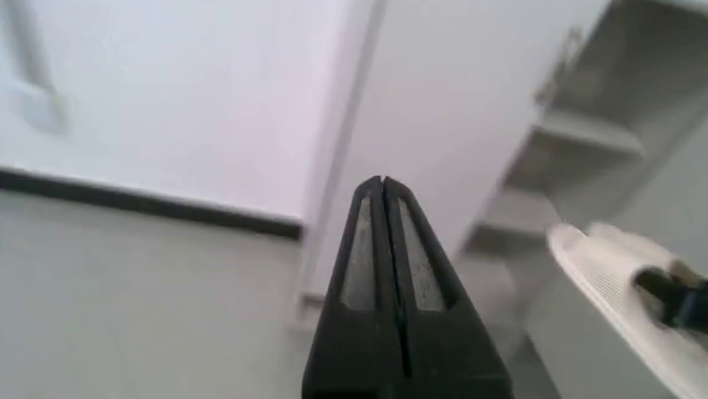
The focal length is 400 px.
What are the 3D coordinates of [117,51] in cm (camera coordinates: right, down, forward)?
(-36.4, -22.8, 59.5)

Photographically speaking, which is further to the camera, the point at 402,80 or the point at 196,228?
the point at 196,228

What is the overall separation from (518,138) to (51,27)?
26.43 inches

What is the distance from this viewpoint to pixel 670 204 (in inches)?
18.79

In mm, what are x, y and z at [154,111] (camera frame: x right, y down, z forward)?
(-341, -150, 661)

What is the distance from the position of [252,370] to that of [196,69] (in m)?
0.507

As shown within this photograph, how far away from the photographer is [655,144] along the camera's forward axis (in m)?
0.500

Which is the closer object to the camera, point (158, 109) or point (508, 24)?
point (508, 24)

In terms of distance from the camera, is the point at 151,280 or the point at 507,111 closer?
the point at 507,111

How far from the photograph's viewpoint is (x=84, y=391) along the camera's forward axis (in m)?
0.580

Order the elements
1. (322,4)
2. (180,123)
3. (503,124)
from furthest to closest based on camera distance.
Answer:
(180,123)
(322,4)
(503,124)

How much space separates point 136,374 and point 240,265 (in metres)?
0.253

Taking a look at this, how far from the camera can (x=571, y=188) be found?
0.636 metres

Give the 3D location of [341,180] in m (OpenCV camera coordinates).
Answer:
(-0.016, -0.023, 0.473)

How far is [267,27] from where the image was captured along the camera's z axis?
57.8 centimetres

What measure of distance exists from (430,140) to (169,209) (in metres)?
0.593

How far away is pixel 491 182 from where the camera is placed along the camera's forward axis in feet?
1.592

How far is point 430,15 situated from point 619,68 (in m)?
0.414

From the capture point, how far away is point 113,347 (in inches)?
24.83

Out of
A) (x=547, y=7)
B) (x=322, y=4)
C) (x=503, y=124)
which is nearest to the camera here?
(x=547, y=7)

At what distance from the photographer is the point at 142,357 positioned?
632mm

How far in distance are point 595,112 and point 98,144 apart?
0.852 meters

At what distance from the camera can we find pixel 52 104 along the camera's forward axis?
645 mm
